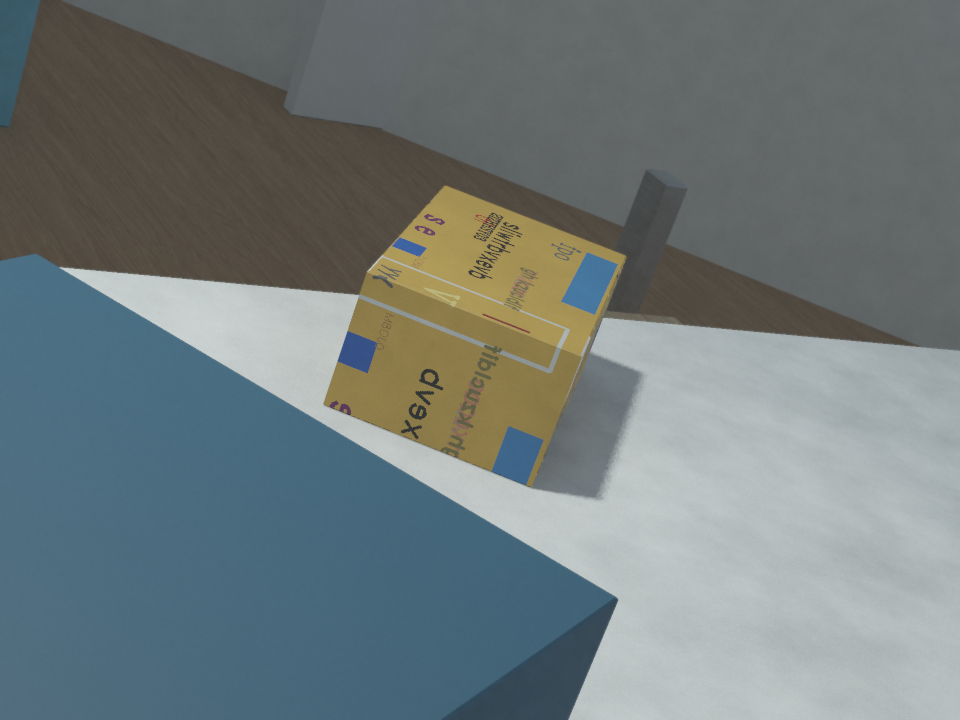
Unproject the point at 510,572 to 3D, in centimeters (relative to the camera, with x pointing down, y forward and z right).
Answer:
(5.7, 49.9, 0.8)

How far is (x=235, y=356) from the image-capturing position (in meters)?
0.807

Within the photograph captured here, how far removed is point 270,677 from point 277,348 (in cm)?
42.0

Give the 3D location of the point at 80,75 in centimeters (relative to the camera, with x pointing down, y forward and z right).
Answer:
(-54.7, 358.2, -76.8)

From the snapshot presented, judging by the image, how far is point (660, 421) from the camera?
0.899m

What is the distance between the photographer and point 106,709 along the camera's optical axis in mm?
388

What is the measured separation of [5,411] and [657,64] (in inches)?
131.41

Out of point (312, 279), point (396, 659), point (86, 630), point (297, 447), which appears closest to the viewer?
point (86, 630)

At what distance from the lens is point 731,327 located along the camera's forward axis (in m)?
3.503

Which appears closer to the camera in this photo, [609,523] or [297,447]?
[297,447]

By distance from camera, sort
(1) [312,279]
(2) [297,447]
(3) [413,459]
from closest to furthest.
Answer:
1. (2) [297,447]
2. (3) [413,459]
3. (1) [312,279]

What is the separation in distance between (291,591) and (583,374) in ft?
1.573

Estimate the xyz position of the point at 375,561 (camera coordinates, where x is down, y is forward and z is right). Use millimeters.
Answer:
(52, 481, -27)

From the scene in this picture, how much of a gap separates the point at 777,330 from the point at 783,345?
8.353ft

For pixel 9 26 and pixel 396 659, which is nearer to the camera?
pixel 396 659

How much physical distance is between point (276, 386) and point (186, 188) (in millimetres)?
2478

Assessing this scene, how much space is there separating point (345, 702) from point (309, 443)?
0.123 meters

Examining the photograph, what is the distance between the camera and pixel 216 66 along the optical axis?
3.934m

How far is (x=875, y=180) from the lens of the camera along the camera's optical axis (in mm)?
3703

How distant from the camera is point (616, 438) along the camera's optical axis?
2.832ft

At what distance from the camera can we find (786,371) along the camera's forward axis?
3.358ft

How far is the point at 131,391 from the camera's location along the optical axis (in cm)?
52.2
